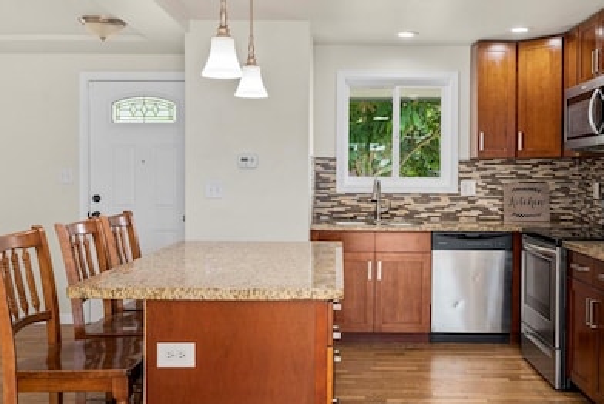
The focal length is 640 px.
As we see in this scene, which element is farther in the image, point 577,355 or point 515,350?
point 515,350

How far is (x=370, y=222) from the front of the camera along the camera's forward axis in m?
4.86

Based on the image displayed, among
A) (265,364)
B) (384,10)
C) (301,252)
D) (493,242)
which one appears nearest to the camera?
(265,364)

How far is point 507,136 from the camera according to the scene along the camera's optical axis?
4598 millimetres

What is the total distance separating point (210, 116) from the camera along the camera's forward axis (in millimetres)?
4208

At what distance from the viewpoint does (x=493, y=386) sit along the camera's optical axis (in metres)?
3.62

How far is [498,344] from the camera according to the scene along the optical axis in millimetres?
4500

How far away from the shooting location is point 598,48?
374 centimetres

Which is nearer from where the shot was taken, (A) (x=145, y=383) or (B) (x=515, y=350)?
(A) (x=145, y=383)

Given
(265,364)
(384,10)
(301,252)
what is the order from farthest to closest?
(384,10) → (301,252) → (265,364)

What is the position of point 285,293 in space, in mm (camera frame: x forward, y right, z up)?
(1953, -46, -276)

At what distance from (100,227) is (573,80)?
3.18 m

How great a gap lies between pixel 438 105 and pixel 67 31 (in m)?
2.77

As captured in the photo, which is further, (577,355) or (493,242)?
(493,242)

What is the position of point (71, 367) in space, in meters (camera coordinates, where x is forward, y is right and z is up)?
(2.15, -0.74, -0.53)

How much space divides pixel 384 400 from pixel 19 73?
3788mm

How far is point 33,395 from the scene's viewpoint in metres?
3.60

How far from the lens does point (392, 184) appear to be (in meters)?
5.05

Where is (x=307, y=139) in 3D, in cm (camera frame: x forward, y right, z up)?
(418, 4, 41)

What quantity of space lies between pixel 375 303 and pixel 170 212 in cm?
174

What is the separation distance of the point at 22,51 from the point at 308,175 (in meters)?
2.54

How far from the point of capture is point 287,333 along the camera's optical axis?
80.2 inches

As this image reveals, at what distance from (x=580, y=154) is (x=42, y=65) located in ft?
13.5
